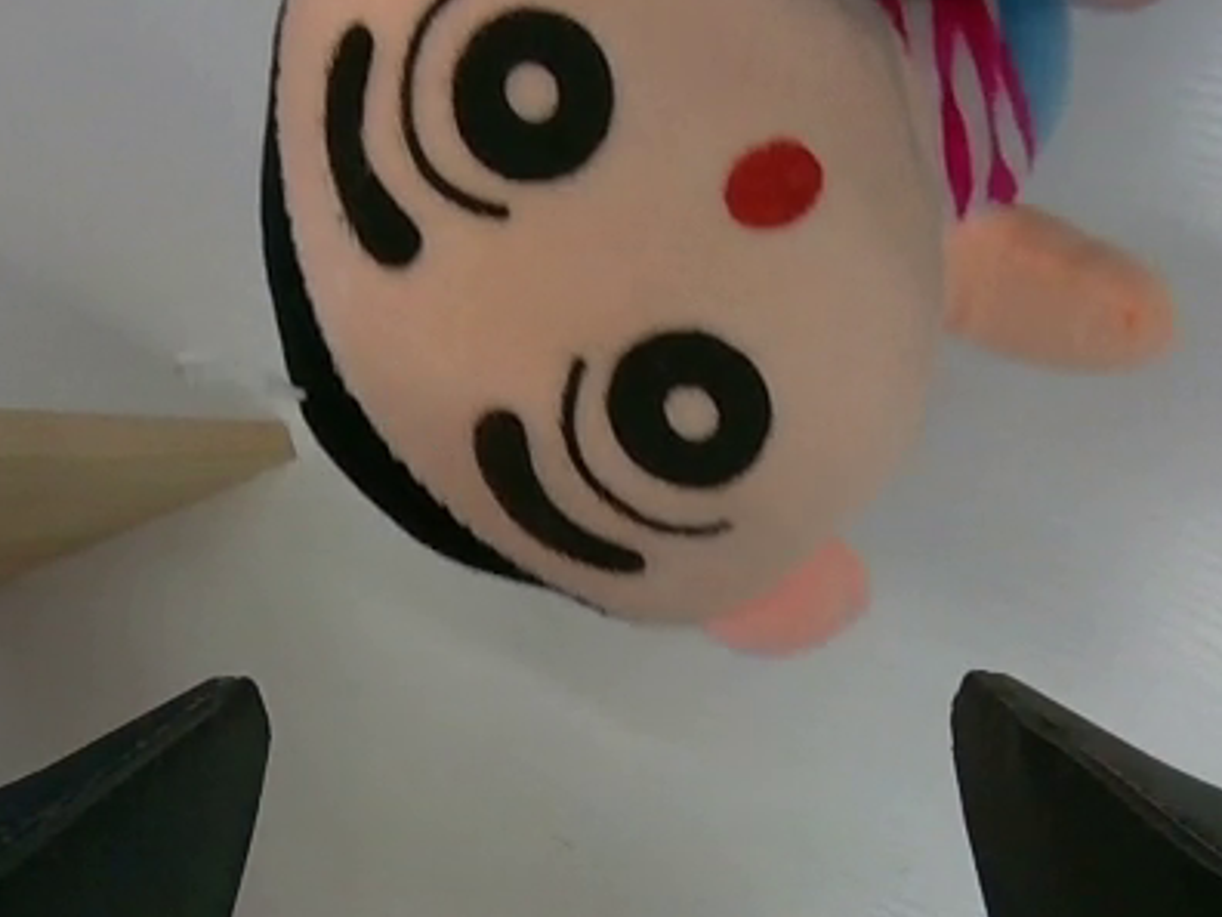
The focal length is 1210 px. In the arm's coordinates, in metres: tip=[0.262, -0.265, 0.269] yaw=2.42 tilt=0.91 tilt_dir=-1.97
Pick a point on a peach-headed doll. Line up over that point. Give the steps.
Peach-headed doll: at (612, 365)
Where the gripper would land: (916, 594)
Offset right in the picture: about -0.003 m
Offset up in the picture: about 0.044 m
Picture right, in the arm's axes = (cos(yaw), sin(yaw)) = (cos(2.42), sin(2.42)) = (-0.751, 0.661)
Picture up, in the arm's axes = (-sin(yaw), cos(yaw)) = (-0.661, -0.751)
Move = offset right * picture right + offset up * picture up = -0.003 * (-0.751, 0.661) + 0.044 * (-0.661, -0.751) = (-0.027, -0.035) m
New position = tip + move = (0.262, -0.265) + (-0.027, -0.035) = (0.235, -0.300) m
Distance to move = sqrt((-0.027)^2 + (-0.035)^2) = 0.044 m
Lined up before moving (within 0.02 m)? 0.044 >= 0.02, so no
